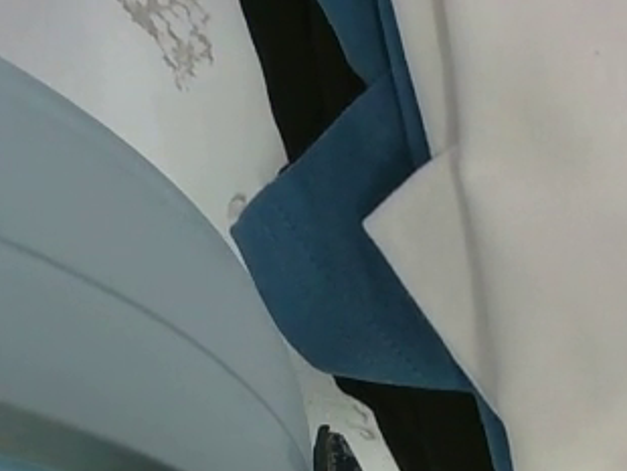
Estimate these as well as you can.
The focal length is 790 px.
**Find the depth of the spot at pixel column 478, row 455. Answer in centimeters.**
Looks like 18.6 centimeters.

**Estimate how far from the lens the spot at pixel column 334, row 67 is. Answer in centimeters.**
It's about 17.6 centimeters away.

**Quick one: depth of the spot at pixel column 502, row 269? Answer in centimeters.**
I'd say 14.6 centimeters.

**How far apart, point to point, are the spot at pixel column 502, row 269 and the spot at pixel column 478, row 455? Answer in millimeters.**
That's roughly 62 millimeters.

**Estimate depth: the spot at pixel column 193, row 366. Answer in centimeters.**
Somewhere near 9.0 centimeters.

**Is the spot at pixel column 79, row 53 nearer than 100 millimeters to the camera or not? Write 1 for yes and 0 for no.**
0

